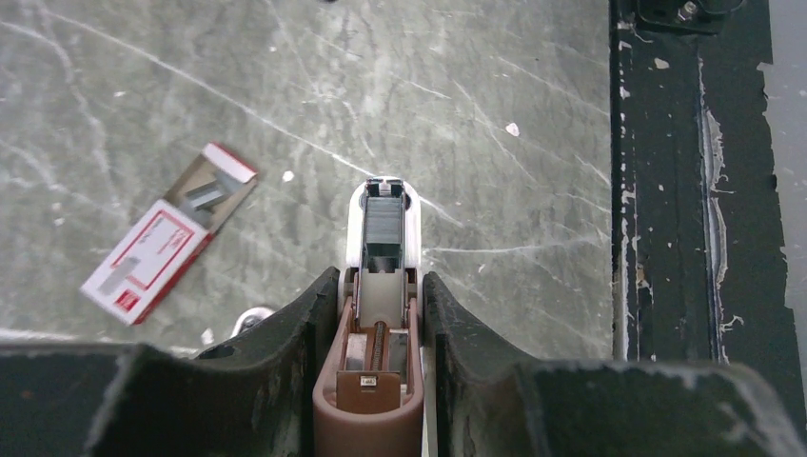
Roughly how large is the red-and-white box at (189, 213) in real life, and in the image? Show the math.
Real size ≈ 11.7 cm
Opposite edges: (106, 309), (238, 158)
Size in the image = √((238 - 106)² + (309 - 158)²) = 201 px
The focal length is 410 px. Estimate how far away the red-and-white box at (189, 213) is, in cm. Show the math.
Distance = focal length × real size / size in the image = 410 × 11.7 / 201 = 23.9 cm
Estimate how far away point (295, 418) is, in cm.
8.2
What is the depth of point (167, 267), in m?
0.244
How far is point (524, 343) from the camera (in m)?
0.261
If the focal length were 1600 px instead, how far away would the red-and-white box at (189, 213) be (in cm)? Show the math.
Distance = focal length × real size / size in the image = 1600 × 11.7 / 201 = 93.1 cm
